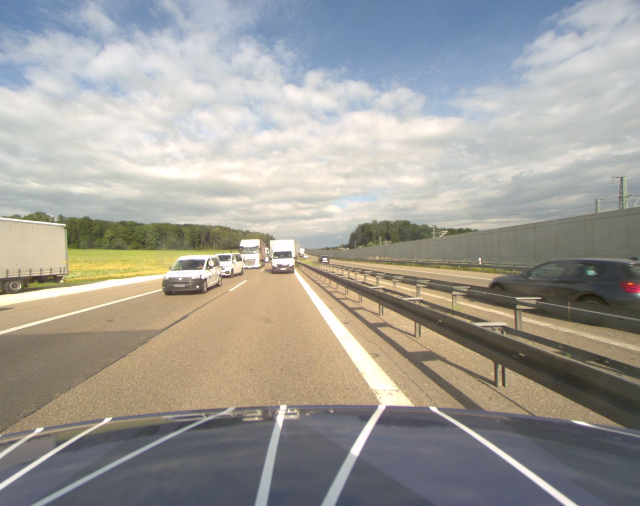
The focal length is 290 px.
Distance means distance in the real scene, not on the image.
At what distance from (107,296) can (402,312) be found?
13867 mm

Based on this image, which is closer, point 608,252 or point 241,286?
point 241,286

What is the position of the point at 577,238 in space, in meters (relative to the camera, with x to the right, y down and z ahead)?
(21.48, -1.16, 27.92)

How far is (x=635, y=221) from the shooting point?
78.4ft

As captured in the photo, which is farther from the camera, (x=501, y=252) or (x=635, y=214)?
(x=501, y=252)

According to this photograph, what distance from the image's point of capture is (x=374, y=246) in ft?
245

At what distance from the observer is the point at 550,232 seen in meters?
30.5

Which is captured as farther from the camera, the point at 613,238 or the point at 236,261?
the point at 613,238

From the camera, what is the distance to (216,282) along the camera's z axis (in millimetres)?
14415

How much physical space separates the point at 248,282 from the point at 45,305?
1025cm

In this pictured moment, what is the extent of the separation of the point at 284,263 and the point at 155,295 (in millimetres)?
13315

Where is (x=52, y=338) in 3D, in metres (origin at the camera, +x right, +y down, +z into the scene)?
(-6.01, 1.91, 5.74)

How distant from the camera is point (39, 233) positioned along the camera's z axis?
48.9 feet

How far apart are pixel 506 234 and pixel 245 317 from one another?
35.8 metres

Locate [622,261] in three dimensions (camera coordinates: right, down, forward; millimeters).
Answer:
(21904, 699, 24667)

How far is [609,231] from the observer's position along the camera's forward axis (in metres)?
25.6

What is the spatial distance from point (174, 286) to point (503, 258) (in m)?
36.1

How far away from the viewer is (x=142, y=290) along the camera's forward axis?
48.7 ft

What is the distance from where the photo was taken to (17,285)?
1376 cm

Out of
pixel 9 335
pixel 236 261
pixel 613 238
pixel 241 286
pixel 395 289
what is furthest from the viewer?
pixel 613 238

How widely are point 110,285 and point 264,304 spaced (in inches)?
589

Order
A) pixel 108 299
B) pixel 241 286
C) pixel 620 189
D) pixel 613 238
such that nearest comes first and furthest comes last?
pixel 108 299, pixel 241 286, pixel 613 238, pixel 620 189

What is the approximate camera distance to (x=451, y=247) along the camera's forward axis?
4566 centimetres
